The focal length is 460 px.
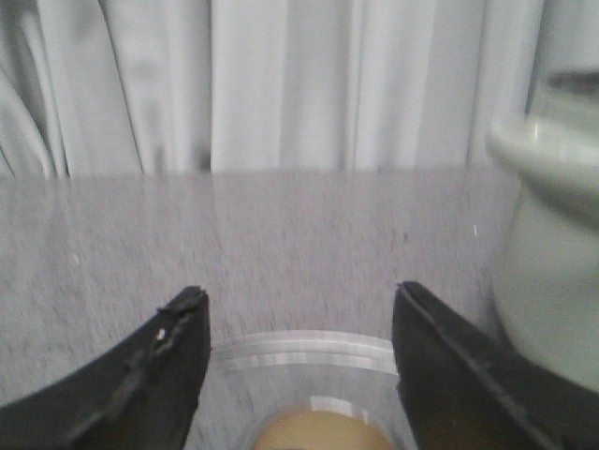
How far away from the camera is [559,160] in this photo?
0.15 metres

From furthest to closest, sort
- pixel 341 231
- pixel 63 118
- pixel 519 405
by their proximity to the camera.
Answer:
pixel 63 118 > pixel 341 231 > pixel 519 405

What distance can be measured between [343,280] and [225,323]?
0.297 ft

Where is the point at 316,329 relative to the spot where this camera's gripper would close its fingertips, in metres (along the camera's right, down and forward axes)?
(0.010, 0.037, 0.147)

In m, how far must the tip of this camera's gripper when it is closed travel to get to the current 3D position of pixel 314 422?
0.03

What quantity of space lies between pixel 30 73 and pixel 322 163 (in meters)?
0.34

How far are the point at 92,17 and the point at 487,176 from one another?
0.47 metres

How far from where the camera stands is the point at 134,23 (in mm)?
494

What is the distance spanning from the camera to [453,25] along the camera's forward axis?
20.70 inches

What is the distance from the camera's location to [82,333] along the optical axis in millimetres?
255

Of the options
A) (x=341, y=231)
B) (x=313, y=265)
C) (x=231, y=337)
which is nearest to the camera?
(x=231, y=337)

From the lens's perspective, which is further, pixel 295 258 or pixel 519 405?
pixel 295 258

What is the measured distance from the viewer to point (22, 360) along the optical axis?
0.23m

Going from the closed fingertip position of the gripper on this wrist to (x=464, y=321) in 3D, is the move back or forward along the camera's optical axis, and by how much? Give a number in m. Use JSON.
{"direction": "back", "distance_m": 0.023}

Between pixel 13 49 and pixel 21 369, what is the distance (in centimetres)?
38.1

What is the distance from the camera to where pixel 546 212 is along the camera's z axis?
18.6cm

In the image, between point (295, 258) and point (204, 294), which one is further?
point (295, 258)

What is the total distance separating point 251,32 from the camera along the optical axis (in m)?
0.49

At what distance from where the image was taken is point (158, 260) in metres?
0.34

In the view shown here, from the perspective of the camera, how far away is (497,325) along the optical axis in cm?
27.5

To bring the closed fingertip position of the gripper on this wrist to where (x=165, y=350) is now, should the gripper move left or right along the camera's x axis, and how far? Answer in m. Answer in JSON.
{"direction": "left", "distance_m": 0.023}

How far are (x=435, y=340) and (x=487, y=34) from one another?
56.1 cm

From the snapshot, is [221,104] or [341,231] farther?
[221,104]

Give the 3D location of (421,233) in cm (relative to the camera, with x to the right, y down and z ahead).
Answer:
(10.4, 2.4, 39.7)

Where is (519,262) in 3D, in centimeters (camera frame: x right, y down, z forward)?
(9.8, 2.5, 20.7)

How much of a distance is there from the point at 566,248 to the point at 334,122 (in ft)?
1.34

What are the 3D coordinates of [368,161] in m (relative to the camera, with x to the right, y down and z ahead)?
(0.086, -0.056, 0.581)
